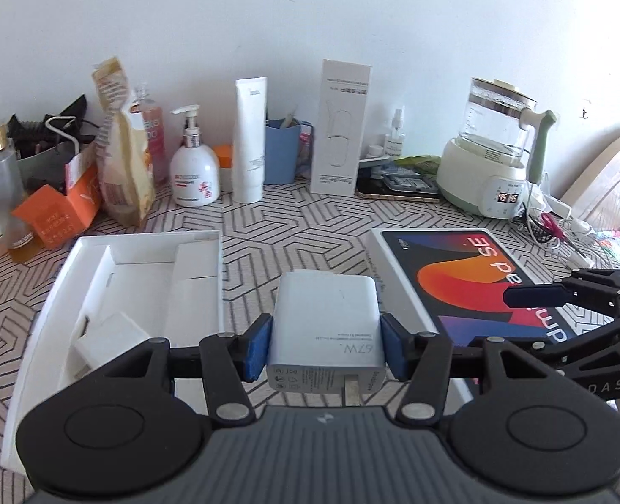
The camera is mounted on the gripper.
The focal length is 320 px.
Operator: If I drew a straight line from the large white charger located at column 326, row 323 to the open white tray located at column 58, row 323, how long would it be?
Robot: 0.233 m
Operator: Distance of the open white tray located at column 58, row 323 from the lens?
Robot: 0.200 m
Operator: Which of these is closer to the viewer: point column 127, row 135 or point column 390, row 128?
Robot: Point column 127, row 135
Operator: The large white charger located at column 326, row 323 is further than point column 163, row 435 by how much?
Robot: 0.087 m
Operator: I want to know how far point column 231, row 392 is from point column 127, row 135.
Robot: 0.337 m
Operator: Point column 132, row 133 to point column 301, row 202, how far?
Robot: 0.268 m
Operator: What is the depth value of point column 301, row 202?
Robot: 0.479 m
